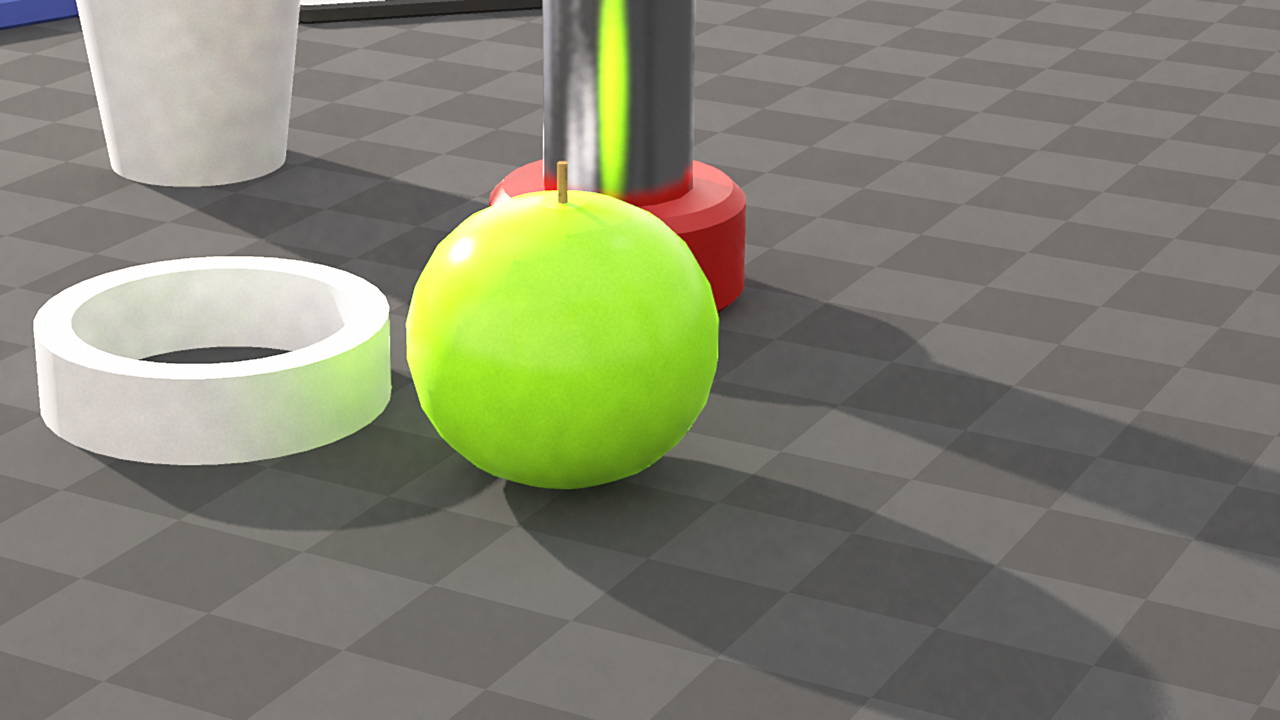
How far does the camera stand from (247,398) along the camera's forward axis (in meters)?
0.66

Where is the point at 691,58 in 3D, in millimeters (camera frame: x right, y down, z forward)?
(15, -88, 753)

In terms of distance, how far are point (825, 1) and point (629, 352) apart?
1.848ft

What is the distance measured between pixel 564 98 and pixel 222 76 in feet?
0.56

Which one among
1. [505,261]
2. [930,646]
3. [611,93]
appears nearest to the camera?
[930,646]

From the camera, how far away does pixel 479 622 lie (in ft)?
1.91

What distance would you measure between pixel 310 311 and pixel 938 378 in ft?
0.59

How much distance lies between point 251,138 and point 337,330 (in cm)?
18.3

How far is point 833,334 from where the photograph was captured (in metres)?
0.76

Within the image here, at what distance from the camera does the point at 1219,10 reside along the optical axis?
3.727 ft

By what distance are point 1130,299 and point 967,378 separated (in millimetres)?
88

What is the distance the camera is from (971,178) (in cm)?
90.0

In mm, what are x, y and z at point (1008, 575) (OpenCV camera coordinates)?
(87, 51, 606)

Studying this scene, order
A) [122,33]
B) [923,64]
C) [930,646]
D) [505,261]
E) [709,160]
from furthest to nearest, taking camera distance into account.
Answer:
[923,64] > [709,160] > [122,33] > [505,261] > [930,646]

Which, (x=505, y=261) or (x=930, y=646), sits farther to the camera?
(x=505, y=261)

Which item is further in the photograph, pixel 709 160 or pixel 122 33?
pixel 709 160

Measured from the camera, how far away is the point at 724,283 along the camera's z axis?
2.499ft

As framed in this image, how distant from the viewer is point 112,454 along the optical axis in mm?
667

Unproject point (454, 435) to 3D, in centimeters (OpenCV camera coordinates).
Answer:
(-4.6, 1.9, 63.1)

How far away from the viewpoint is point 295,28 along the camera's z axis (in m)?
0.89

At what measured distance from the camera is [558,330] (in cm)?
60.9

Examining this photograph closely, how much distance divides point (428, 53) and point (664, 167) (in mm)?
325

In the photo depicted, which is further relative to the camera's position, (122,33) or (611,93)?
(122,33)
